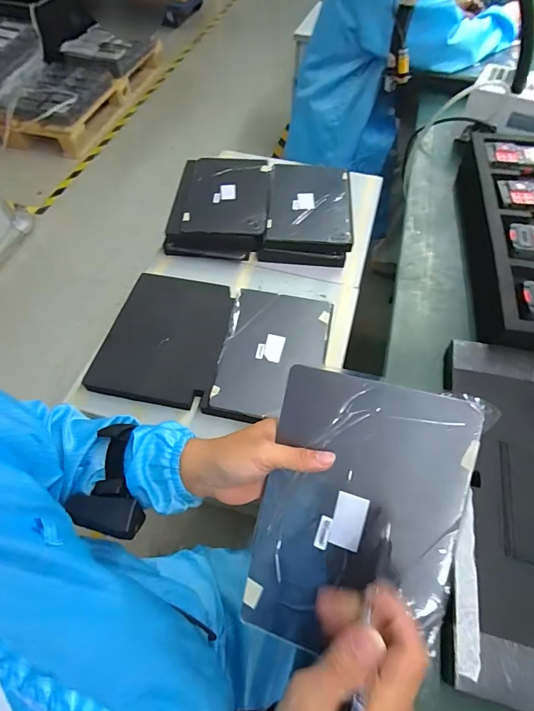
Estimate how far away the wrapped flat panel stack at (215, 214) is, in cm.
86.1
